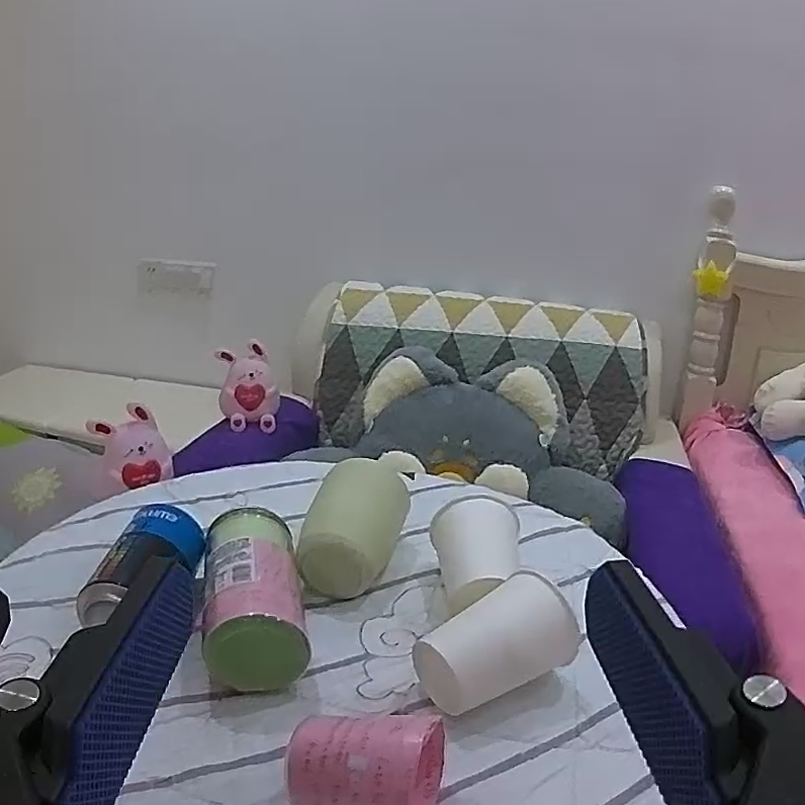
Is the green cup located at (360, 506) on the right-hand or left-hand side of the white paper cup located at (518, 633) in this picture?
Options: right | left
left
Across the image, toward the white paper cup located at (518, 633), which way does the pink cup located at (372, 775) need to go? Left or right?
Options: right | left
right
At a 1in opening, is the green cup located at (360, 506) too wide for the gripper fingers?
Options: No | Yes
Yes
Relative to the photo, should the white paper cup located at (518, 633) be pushed down or up so it arrives at the green cup located at (360, 506)?
Options: down | up
up
On the screen, to get to the pink cup located at (372, 775), which vertical direction does the white paper cup located at (518, 633) need to take?
Options: down | up
down
Moving the pink cup located at (372, 775) so it sits at the green cup located at (360, 506): farther from the camera, or closer to the camera?
Options: farther | closer
farther
